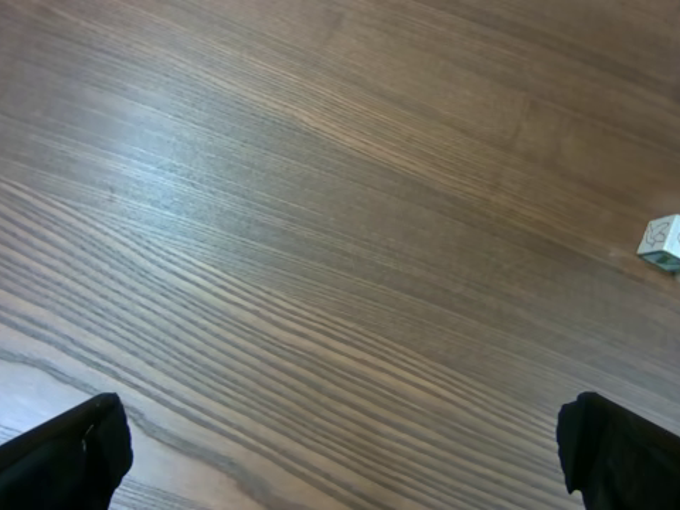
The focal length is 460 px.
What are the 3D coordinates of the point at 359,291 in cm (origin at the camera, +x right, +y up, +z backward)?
(1.4, -2.6, -33.3)

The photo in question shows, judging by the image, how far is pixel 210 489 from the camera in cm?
31.0

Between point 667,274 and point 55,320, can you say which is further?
point 667,274

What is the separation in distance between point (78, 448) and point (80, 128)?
32.0 cm

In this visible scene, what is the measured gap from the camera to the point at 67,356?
1.040 feet

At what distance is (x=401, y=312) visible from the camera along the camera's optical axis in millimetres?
332

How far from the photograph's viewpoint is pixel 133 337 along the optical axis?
0.321 m

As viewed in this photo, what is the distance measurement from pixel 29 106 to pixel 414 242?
0.299 metres

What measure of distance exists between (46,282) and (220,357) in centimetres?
13.2

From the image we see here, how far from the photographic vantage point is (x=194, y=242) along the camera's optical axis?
331mm

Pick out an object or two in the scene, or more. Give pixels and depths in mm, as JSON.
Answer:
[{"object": "green-marked cube", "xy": [675, 242], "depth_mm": 321}]

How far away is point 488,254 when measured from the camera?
0.342m

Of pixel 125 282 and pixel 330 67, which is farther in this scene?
pixel 330 67

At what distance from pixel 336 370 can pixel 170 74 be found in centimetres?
25.2

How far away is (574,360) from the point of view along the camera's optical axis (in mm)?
335

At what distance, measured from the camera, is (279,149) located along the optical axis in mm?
344

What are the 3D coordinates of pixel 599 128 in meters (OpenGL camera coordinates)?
(0.209, 0.102, -0.362)
